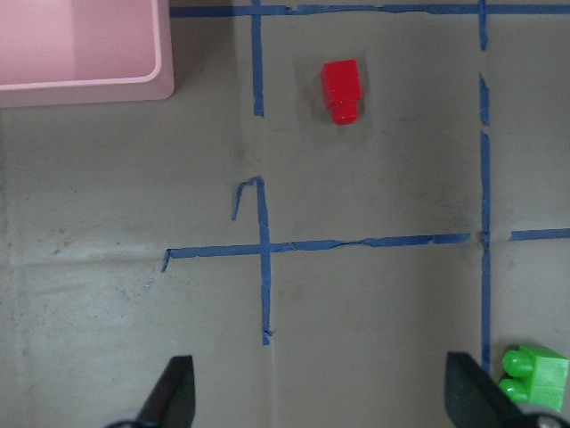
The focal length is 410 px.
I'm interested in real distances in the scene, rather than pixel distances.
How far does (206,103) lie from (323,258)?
0.652 ft

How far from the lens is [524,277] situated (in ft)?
1.484

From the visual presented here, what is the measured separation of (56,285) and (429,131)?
0.415 metres

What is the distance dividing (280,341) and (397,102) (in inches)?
11.01

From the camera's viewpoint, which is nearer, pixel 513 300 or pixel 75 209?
pixel 75 209

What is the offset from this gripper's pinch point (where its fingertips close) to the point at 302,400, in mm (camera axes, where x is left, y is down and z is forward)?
(-2, 143, 281)

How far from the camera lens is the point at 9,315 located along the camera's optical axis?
1.348 feet

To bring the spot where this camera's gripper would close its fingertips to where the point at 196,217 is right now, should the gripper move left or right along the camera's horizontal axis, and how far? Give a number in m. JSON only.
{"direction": "left", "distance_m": 0.107}

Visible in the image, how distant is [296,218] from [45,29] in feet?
1.002

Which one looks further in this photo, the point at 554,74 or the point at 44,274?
the point at 554,74

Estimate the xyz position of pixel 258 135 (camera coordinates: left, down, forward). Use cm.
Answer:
(3.2, -7.8, 42.1)

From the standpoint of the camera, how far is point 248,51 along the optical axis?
415 millimetres

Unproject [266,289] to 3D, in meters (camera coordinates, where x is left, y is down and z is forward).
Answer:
(0.025, 0.082, 0.431)

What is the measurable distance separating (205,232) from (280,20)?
228 millimetres

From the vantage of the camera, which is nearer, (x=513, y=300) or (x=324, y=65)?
(x=324, y=65)

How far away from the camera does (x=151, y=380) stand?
427 millimetres

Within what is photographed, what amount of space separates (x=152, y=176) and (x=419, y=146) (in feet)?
0.913

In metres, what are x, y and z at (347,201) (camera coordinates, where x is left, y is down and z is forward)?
(-0.060, -0.010, 0.432)

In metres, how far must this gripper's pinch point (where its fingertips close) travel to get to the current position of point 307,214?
0.276

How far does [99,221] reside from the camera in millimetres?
413

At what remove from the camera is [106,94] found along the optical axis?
13.94 inches

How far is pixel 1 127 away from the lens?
40.0 centimetres

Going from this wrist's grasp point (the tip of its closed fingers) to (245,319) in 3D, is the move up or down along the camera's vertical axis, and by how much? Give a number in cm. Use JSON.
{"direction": "down", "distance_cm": 5.3}

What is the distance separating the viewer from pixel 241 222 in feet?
1.393

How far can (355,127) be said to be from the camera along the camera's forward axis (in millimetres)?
428
